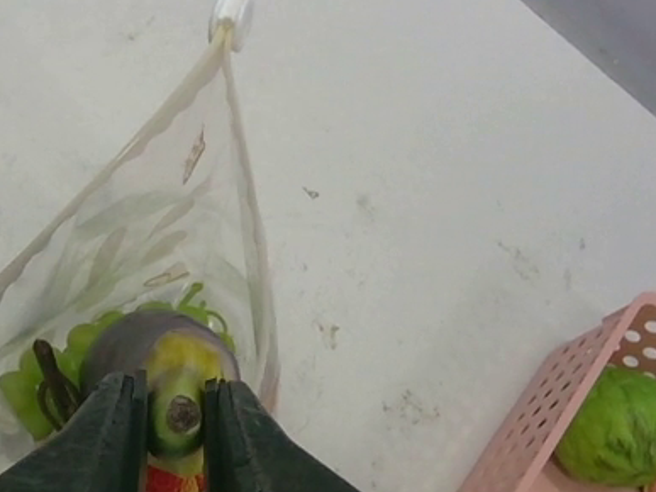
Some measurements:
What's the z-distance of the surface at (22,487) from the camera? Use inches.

3.1 in

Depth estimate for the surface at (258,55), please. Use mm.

525 mm

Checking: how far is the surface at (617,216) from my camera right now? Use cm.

59.5 cm

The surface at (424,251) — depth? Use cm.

51.2 cm

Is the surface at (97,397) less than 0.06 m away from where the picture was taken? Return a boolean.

false

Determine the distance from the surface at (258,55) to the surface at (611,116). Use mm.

293 mm

